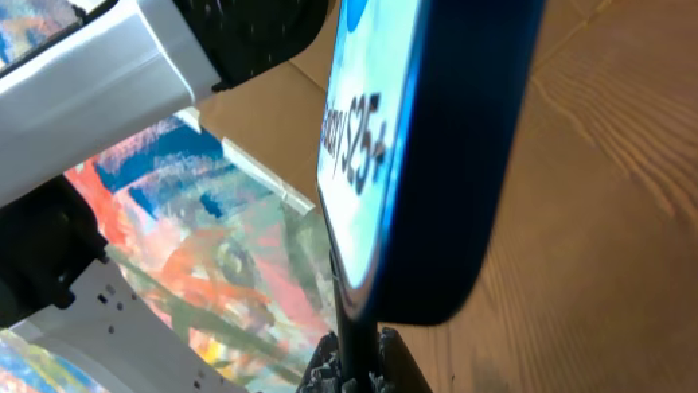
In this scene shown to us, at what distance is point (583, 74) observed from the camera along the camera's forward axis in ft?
2.028

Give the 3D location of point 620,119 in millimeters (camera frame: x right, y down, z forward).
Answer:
(309, -88, 495)

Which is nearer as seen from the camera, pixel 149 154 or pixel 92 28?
pixel 92 28

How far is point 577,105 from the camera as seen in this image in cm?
58.1

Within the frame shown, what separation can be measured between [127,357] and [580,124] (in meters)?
0.550

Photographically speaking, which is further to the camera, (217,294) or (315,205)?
(217,294)

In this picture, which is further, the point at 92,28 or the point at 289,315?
the point at 289,315

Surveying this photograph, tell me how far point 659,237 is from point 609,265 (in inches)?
1.76

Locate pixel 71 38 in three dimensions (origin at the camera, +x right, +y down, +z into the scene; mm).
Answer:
(-128, -73, 202)

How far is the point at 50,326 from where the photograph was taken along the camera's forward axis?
0.913ft

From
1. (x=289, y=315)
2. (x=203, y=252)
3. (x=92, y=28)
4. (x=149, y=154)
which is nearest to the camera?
(x=92, y=28)

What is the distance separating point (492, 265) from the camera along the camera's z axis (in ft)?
1.673

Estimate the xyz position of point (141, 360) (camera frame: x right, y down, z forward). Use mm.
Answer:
(-156, 123, 324)

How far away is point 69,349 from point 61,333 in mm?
13

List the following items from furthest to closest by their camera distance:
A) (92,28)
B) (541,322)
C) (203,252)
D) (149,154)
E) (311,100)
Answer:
(203,252), (149,154), (311,100), (541,322), (92,28)

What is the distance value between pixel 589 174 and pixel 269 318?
0.846 m

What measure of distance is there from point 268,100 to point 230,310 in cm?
55.9

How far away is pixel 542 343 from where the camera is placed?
15.13 inches

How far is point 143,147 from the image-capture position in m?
0.897

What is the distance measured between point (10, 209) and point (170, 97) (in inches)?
5.53

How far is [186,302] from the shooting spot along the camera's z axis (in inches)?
42.92

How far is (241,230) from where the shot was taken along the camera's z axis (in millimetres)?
985

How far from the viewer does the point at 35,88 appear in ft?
0.687
